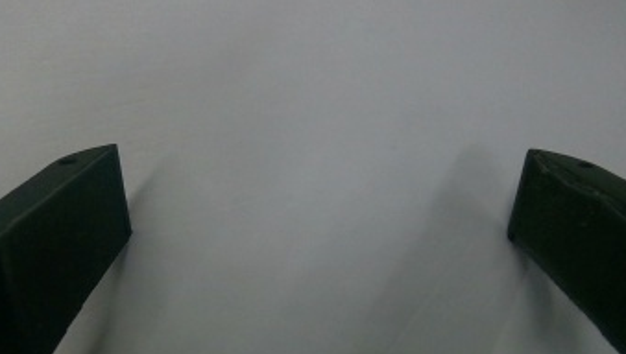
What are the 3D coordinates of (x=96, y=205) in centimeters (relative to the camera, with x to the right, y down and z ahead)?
(-4.1, 0.5, 7.4)

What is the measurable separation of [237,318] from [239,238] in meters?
0.019

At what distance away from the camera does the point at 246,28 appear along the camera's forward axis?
0.124 m

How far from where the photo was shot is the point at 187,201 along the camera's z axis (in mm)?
101

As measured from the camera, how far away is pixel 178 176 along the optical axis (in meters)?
0.104

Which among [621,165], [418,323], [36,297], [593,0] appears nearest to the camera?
[36,297]

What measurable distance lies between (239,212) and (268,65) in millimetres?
47

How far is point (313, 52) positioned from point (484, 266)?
0.250 feet

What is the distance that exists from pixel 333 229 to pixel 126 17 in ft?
0.303

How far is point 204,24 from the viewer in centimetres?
12.4

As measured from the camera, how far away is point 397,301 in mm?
96

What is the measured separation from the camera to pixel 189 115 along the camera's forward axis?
111 millimetres

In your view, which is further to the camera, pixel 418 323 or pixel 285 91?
pixel 285 91

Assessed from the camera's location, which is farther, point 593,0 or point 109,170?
point 593,0

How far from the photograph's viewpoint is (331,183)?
106mm

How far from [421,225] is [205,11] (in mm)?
92

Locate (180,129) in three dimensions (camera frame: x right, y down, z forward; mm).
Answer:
(-37, -13, 109)

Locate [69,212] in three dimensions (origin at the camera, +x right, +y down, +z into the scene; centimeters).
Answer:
(-4.2, 0.6, 6.6)

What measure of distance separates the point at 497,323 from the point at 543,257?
22mm

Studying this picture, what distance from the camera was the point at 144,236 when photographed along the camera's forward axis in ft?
0.318

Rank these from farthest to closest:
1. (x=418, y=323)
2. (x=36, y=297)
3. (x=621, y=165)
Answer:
1. (x=621, y=165)
2. (x=418, y=323)
3. (x=36, y=297)

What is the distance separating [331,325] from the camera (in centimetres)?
9.2

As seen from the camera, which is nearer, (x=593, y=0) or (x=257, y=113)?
(x=257, y=113)
